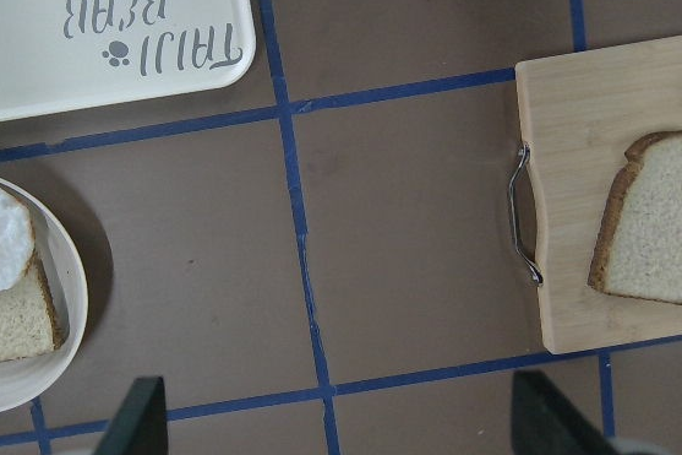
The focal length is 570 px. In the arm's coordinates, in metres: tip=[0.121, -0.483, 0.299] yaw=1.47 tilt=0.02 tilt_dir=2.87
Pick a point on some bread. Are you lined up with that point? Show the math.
Bread: at (637, 259)
Going straight down, the gripper lands at: (308, 224)
Gap right in the image ≈ 0.256 m
Gap up in the image ≈ -0.029 m
Image right, in the arm's axes = (cos(yaw), sin(yaw)) = (cos(1.47), sin(1.47)) = (0.101, 0.995)
Image up, in the arm's axes = (-sin(yaw), cos(yaw)) = (-0.995, 0.101)
Move = gap right · image right + gap up · image up = 0.256 · (0.101, 0.995) + (-0.029) · (-0.995, 0.101) = (0.055, 0.252) m
New position = tip + move = (0.121, -0.483) + (0.055, 0.252) = (0.176, -0.231) m
Distance to move = √(0.055² + 0.252²) = 0.258 m
Lined up (within 0.02 m)? 0.258 ≥ 0.02, so no
